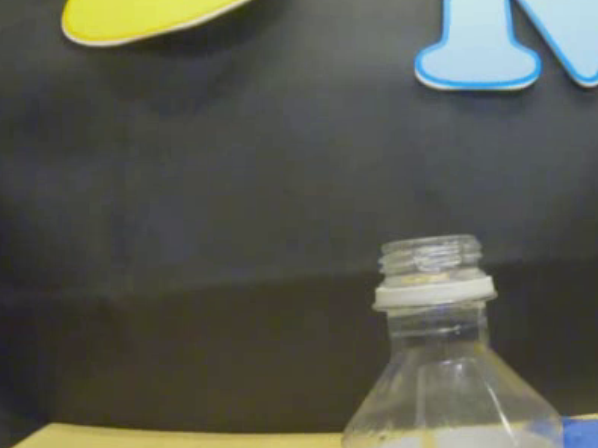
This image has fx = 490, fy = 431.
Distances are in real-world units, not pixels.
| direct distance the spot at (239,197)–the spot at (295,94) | 120 mm |
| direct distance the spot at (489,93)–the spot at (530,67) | 49 mm |
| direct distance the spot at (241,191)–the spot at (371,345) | 202 mm |
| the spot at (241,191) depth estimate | 456 mm |
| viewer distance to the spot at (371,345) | 422 mm |
